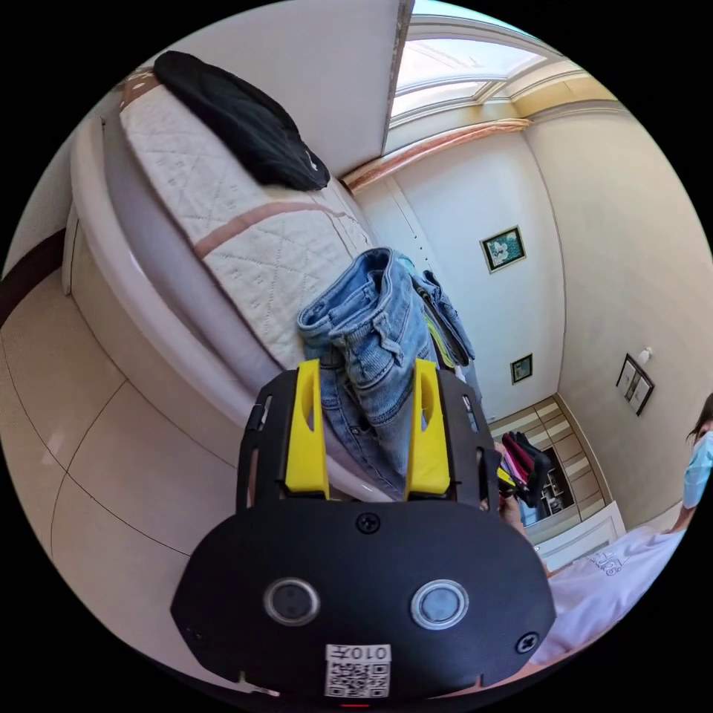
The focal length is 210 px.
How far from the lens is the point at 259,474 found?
6.3 cm

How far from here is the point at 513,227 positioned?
1.97m

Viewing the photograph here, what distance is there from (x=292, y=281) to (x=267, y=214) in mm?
70

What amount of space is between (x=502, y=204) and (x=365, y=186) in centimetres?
180.2

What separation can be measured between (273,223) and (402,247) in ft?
8.75

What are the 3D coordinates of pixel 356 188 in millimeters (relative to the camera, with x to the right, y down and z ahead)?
(-35, -1826, 1715)

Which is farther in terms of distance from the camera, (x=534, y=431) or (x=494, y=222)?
(x=534, y=431)

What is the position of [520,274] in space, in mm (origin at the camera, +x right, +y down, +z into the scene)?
(2353, -1308, 2351)

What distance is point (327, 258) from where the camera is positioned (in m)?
0.22

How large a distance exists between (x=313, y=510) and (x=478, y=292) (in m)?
3.29

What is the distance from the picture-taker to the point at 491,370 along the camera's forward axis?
343.6 cm

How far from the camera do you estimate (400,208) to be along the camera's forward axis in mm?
2092

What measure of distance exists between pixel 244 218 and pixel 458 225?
2916 mm

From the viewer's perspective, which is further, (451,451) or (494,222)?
(494,222)

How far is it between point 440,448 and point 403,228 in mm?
2807

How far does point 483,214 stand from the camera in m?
1.97

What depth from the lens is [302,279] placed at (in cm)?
17.8

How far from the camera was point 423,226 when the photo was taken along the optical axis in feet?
7.25

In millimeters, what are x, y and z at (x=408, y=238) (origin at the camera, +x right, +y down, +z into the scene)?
(604, -1582, 2311)

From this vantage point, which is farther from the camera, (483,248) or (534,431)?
(534,431)

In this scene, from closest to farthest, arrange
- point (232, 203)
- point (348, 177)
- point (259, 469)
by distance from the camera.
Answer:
point (259, 469) < point (232, 203) < point (348, 177)

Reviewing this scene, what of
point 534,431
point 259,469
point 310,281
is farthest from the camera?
point 534,431

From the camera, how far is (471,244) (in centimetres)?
225.2
